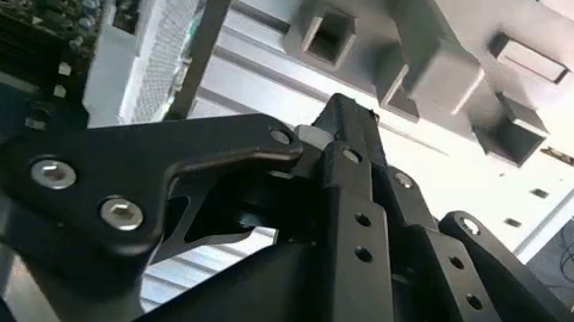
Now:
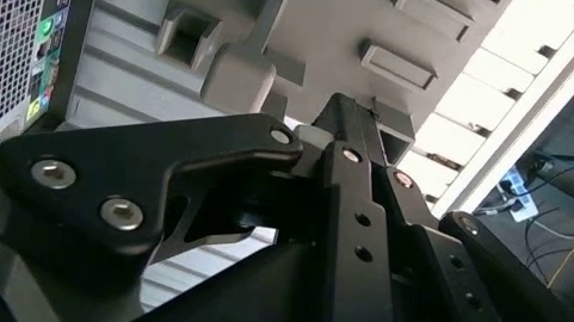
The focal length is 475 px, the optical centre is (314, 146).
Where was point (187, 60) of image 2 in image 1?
[331, 58]
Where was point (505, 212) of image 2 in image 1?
hidden
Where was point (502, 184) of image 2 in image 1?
hidden
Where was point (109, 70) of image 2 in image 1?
[233, 70]
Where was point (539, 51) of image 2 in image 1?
out of view
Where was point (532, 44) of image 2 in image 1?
out of view
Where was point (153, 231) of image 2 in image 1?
on the gripper
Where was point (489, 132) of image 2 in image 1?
out of view
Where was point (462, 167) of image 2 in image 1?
out of view
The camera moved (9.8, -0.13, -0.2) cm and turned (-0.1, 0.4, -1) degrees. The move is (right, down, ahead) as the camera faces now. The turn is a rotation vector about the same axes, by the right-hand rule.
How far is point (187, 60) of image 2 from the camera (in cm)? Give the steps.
In image 1: (331, 58)
Lens distortion: small
Without the rotation = (331, 58) rotated by (0.1, -0.4, 1) degrees = (329, 57)
Shift in x = 329 − 187 = 142 px
Pixels from centre = 329 − 314 = 15 px
Depth = (focal length × move right − pixels from centre × move ahead) ÷ shift = (475 × 9.8 − 15 × (-0.2)) ÷ 142 = (4655 − (-3)) ÷ 142 = 4658 ÷ 142 = 32.8 cm
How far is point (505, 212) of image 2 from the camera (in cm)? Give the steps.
In image 1: hidden, so can't triangulate
Depth by eye ≈ 146.9 cm
